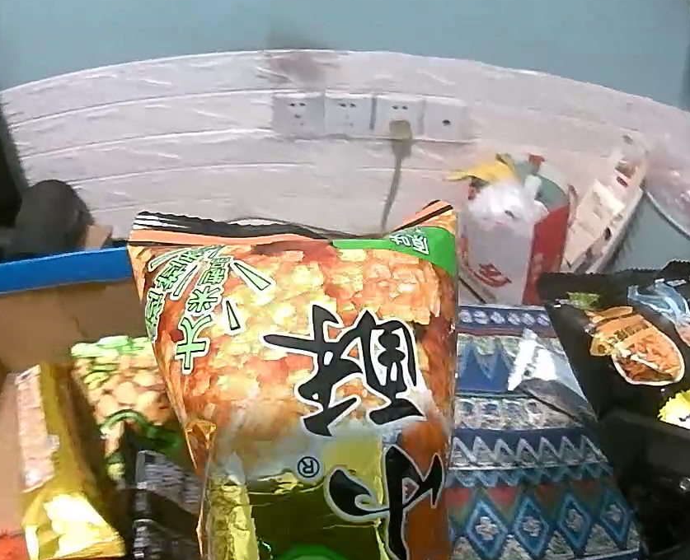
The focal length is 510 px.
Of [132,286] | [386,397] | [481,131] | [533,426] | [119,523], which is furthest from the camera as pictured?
[481,131]

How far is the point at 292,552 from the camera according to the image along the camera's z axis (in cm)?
6.7

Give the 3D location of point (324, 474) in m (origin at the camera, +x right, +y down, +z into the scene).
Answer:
(-0.003, 0.030, 0.074)

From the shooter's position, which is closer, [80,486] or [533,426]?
[80,486]

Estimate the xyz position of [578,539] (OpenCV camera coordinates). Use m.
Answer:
(0.160, 0.165, 0.280)

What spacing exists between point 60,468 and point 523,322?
341mm

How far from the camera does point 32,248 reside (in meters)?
0.724

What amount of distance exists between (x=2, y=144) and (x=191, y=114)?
36.4 cm

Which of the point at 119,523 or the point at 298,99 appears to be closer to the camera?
the point at 119,523

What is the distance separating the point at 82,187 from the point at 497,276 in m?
0.788

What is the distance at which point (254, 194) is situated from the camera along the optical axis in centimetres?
95.6

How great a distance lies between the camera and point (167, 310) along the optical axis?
97mm

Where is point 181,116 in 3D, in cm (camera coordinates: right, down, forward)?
(-27.8, -29.9, 83.0)

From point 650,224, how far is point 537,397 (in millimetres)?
655

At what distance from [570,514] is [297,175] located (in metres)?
0.770

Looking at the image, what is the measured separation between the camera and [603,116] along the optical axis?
0.843 m

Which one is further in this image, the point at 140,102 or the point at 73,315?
the point at 140,102

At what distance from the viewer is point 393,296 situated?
0.313ft

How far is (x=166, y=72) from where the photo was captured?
77.1cm

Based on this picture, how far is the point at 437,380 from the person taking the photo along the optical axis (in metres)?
0.090

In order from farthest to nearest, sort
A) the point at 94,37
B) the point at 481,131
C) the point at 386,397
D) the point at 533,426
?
the point at 481,131, the point at 94,37, the point at 533,426, the point at 386,397

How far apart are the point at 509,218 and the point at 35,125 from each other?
2.745 ft

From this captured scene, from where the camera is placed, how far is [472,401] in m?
0.347
